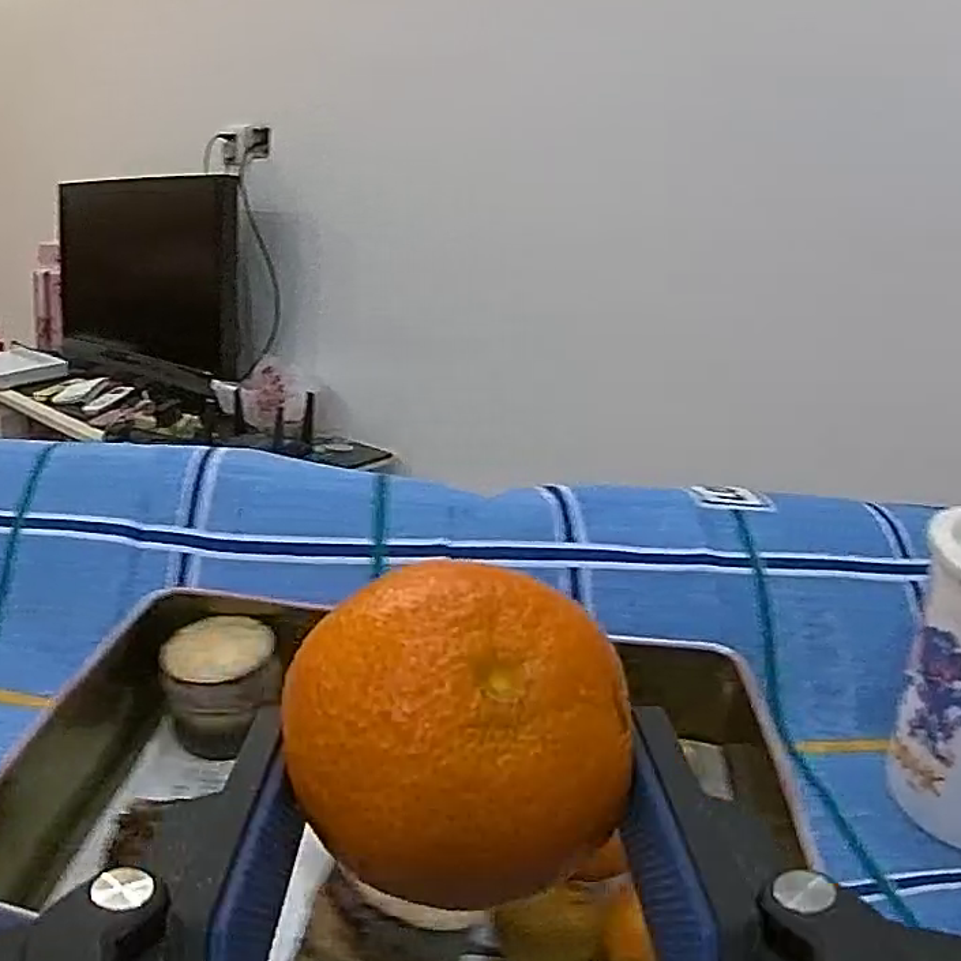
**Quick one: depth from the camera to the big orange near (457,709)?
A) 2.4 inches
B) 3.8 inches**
B

